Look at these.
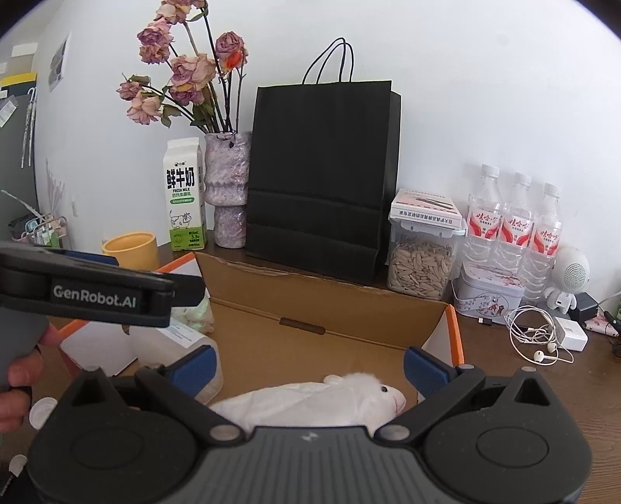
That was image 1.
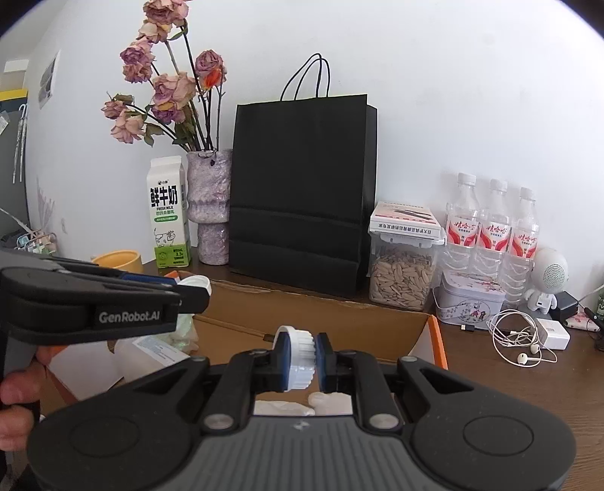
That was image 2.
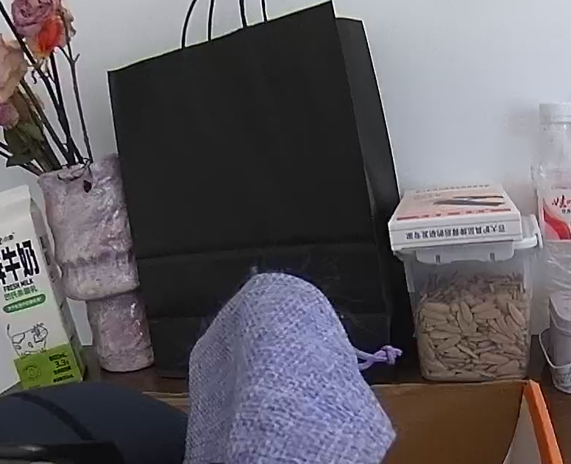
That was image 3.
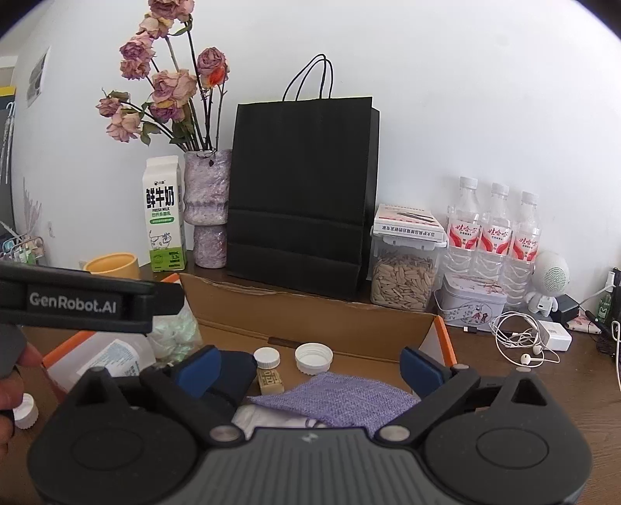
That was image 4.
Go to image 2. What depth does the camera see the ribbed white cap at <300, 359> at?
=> about 11.1cm
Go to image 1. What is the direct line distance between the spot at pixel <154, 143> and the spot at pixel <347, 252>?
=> about 72.0cm
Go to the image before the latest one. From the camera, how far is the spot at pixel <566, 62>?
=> about 46.0cm
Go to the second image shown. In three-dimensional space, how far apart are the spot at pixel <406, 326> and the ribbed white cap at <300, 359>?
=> about 21.1cm
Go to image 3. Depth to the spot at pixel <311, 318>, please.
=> about 11.8cm
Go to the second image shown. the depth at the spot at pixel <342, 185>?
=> about 41.5cm
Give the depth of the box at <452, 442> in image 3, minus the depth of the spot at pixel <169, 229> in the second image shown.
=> -23.5cm
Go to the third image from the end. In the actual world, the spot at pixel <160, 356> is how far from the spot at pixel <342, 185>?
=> about 34.3cm
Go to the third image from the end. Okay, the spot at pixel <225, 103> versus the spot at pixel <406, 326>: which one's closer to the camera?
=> the spot at pixel <406, 326>
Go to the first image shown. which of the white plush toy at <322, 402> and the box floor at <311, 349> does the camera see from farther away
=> the box floor
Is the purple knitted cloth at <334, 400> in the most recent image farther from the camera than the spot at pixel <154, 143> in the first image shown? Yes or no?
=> no
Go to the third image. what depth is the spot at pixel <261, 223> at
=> about 49.2cm
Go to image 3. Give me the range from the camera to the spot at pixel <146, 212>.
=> about 54.1cm
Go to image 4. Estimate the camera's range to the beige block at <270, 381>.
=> about 26.5cm
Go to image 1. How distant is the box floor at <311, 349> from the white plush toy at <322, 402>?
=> about 13.4cm
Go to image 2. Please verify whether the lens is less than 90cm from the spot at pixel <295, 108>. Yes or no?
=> yes
